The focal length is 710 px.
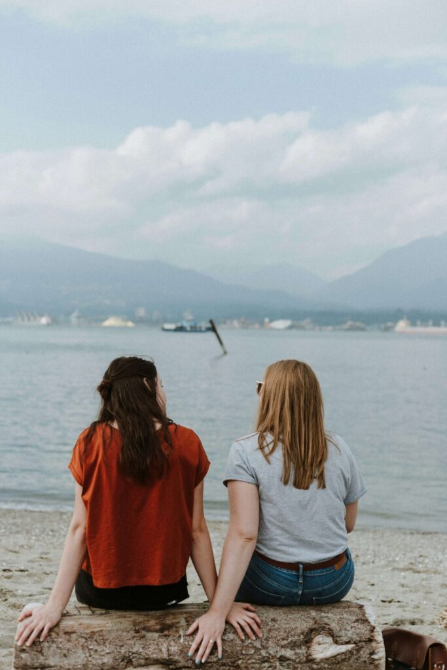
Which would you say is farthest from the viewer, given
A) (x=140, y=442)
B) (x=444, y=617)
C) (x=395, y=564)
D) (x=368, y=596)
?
(x=395, y=564)

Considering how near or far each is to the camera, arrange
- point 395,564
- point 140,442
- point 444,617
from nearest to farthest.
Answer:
point 140,442
point 444,617
point 395,564

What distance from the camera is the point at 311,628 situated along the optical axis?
9.78ft

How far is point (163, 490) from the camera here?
295 centimetres

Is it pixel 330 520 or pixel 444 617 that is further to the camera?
pixel 444 617

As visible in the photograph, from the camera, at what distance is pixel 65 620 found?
2.88 m

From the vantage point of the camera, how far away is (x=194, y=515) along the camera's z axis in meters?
3.08

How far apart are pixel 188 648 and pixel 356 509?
1.01 meters

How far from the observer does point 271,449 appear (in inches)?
119

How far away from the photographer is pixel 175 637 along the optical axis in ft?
9.50

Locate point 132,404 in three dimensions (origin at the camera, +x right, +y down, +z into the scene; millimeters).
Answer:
(-376, 288, 2932)

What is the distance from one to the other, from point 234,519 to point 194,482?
9.0 inches

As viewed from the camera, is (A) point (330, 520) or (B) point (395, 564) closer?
(A) point (330, 520)

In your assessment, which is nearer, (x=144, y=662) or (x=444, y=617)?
(x=144, y=662)

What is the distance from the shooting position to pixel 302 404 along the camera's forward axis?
3.00 m

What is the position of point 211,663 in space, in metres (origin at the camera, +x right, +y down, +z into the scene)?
(-0.05, 1.34, 2.88)

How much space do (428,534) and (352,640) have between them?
8175 mm

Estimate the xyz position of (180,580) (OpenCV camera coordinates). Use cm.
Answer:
(-19, 109, 314)

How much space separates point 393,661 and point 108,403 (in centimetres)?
182

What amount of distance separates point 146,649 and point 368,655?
3.08ft

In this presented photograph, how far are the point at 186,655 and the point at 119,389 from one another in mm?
1113

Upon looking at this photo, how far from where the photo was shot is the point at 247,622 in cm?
295

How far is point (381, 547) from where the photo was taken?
8812 mm
